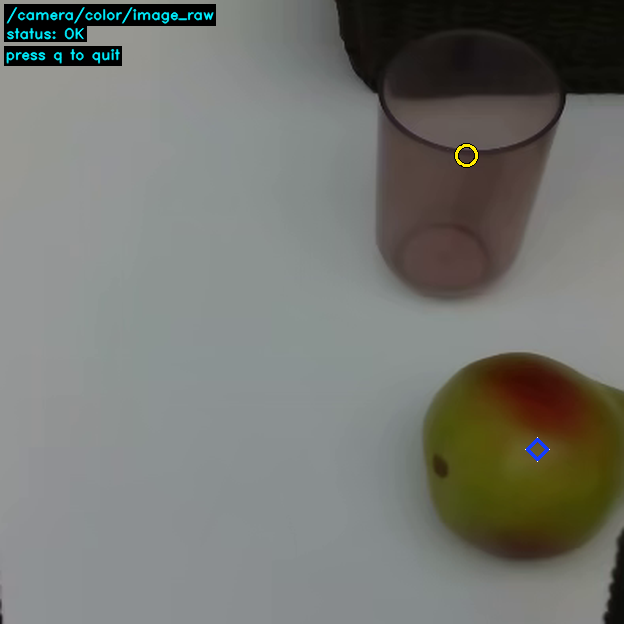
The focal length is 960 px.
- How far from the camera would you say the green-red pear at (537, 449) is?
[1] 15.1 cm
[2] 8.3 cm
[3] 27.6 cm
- [3]
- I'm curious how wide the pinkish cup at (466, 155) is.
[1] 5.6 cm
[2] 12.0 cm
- [1]
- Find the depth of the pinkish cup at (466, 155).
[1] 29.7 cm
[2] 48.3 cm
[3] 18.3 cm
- [1]
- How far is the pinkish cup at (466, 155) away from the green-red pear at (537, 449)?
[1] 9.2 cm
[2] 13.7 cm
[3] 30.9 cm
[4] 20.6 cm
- [1]
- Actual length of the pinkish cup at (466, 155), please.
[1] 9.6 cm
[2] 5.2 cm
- [1]
